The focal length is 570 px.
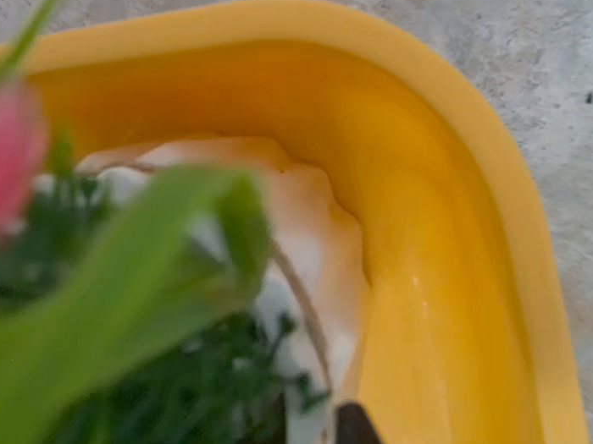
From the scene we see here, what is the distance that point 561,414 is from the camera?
0.318ft

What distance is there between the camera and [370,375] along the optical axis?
0.17 meters

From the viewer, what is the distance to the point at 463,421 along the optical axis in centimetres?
16.1

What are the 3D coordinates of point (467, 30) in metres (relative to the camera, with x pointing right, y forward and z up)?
(0.046, 0.150, 0.049)

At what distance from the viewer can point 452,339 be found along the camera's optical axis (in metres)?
0.16

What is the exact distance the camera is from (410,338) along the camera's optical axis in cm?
16.2

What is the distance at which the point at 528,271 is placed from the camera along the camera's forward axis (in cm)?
9.4

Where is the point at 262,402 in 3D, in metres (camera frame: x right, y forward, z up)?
(-0.006, 0.099, -0.026)

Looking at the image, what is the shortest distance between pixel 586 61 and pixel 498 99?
2.4cm

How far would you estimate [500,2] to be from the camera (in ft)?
0.48

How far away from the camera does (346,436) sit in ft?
0.30

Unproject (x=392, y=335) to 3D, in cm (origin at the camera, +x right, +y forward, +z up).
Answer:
(2.6, 16.3, -2.7)

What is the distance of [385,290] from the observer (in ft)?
0.53
